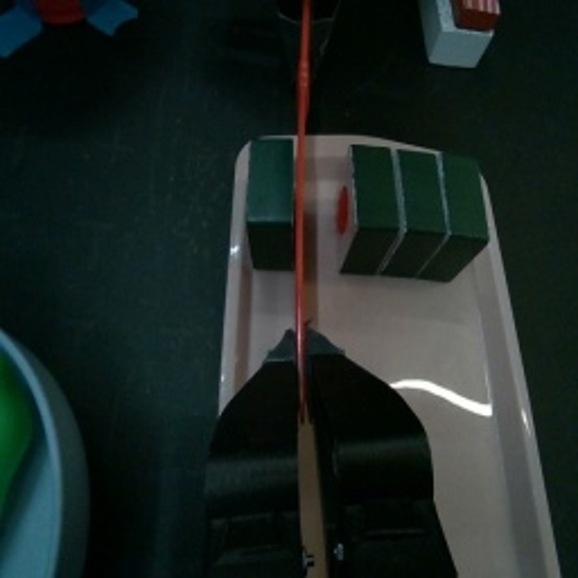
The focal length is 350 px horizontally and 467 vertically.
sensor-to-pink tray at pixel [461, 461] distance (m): 0.163
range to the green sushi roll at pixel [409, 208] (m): 0.154
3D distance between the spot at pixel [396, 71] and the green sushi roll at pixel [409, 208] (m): 0.118
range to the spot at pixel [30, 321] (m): 0.163
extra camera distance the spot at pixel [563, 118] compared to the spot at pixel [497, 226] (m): 0.032
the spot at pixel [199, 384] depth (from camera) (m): 0.163
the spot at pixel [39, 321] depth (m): 0.163
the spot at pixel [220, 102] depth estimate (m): 0.211
